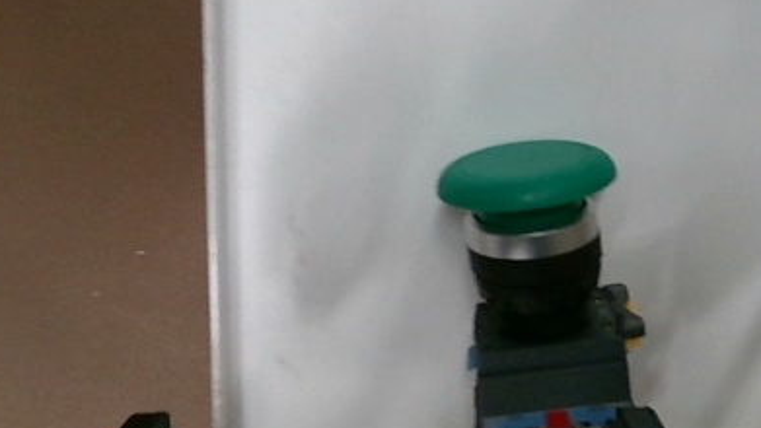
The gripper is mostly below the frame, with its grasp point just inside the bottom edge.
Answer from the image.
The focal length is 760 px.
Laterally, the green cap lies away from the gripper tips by 1.1in right.
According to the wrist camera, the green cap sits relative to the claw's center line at 2.1in up.
